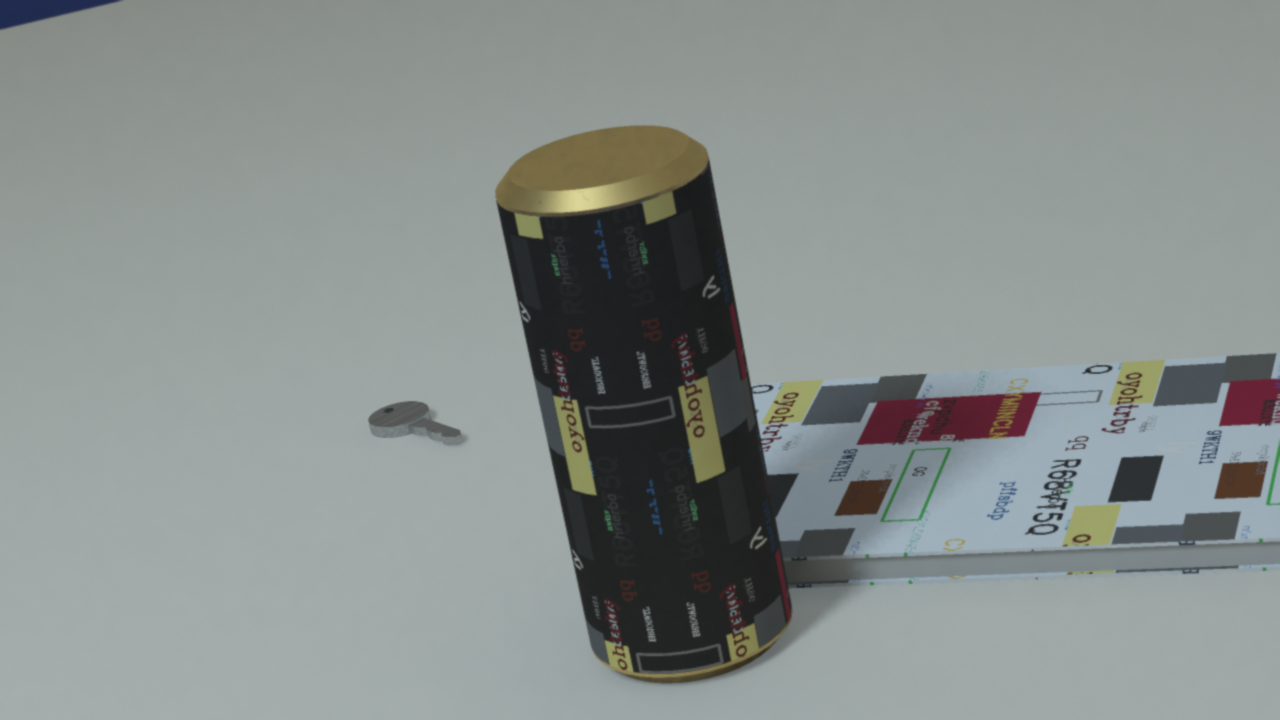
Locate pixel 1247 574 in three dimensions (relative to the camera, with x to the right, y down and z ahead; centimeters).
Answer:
(15.3, 5.4, 77.9)

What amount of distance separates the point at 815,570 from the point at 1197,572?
101 mm

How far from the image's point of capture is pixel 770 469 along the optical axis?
870mm

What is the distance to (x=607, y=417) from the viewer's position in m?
0.75

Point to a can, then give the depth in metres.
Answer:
(646, 401), 0.748 metres

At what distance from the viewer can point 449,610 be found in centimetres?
84.5

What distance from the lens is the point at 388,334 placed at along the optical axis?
105.4 centimetres

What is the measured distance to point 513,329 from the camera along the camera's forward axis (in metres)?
1.04

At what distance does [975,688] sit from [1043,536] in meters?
0.06

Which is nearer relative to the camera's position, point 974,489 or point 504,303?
point 974,489

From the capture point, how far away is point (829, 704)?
757 millimetres

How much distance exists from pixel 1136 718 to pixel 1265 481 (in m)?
0.11

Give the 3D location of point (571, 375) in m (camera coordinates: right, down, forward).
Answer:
(-0.017, 0.004, 0.750)

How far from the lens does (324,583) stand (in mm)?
876

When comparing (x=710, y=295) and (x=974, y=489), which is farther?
(x=974, y=489)

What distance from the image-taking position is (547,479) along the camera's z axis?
3.003 ft

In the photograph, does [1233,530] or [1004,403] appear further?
[1004,403]

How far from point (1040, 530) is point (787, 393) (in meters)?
0.14
